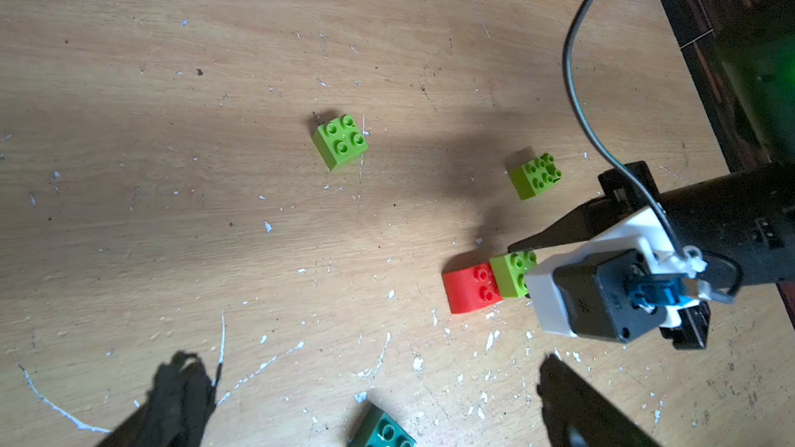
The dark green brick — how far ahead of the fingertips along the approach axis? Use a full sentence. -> Counting only the direction the gripper points, the dark green brick is ahead of the jaw tips by 6.5 cm.
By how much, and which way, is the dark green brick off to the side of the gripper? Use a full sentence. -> Centering the tool tip on the dark green brick calls for a sideways translation of 0.8 cm to the right.
